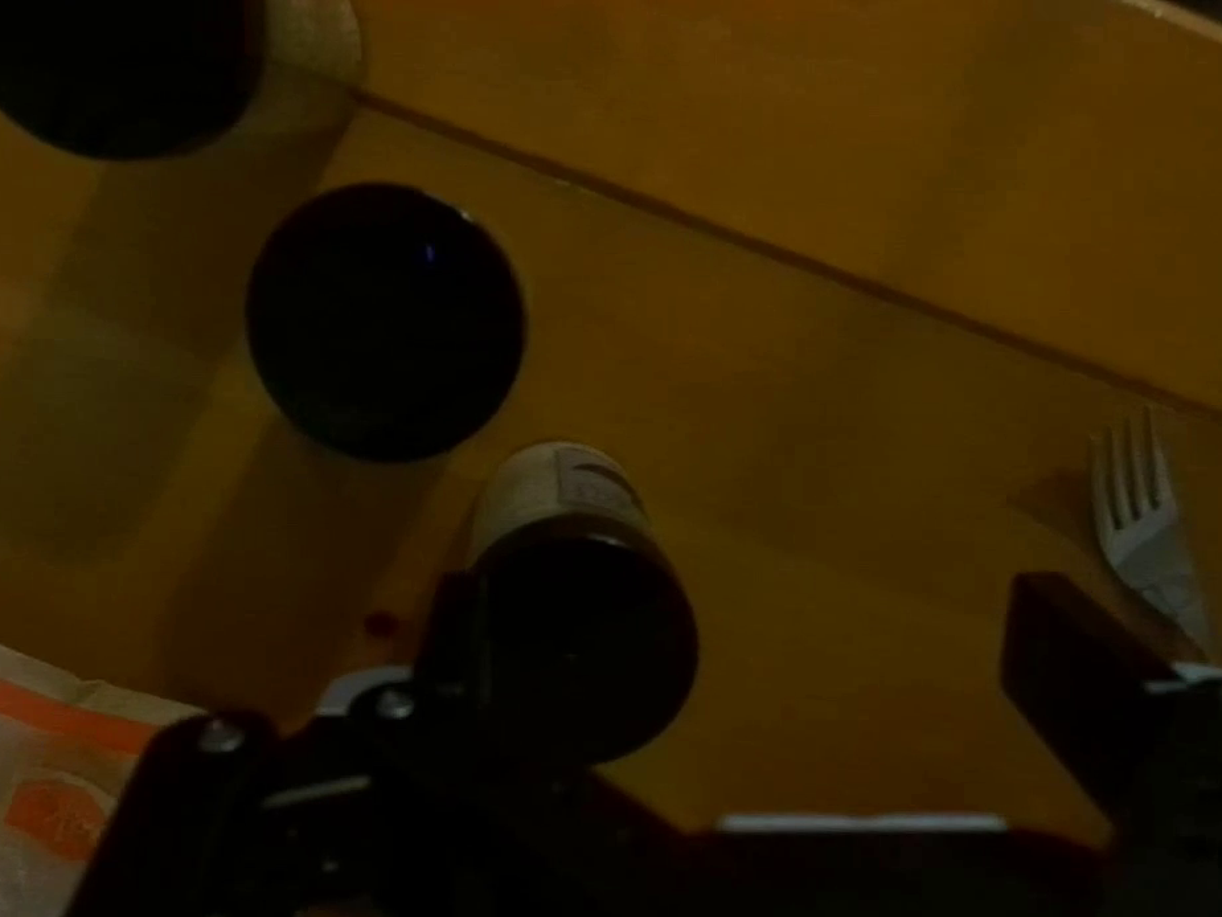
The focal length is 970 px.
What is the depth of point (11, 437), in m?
0.247
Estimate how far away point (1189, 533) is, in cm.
26.2
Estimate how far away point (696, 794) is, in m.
0.279
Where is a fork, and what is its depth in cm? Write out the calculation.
Pixel: (1159, 556)
Endpoints: (1101, 551), (1184, 529)
Apparent span = sqrt((1184 - 1101)**2 + (551 - 529)**2) = 86 px
Physical span ~ 2.2 cm
Depth = focal length * physical span / apparent span = 970 * 2.2 / 86 = 24.8 cm
